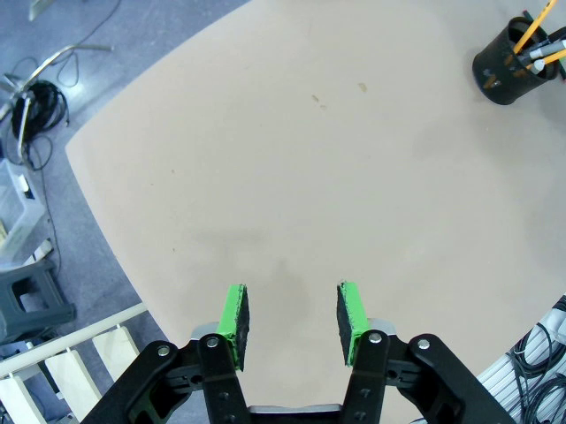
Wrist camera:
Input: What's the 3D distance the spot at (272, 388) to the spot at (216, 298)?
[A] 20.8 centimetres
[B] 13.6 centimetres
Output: [B] 13.6 centimetres
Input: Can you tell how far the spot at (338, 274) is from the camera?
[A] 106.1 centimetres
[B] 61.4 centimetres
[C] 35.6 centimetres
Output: [C] 35.6 centimetres
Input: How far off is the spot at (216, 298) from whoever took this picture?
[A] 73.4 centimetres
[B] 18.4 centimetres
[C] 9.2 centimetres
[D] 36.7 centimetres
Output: [D] 36.7 centimetres
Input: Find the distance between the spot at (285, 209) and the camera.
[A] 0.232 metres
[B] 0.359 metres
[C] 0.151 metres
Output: [B] 0.359 metres
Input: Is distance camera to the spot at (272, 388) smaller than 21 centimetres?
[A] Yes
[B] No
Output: [B] No
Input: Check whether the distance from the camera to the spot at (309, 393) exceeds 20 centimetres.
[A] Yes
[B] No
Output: [A] Yes
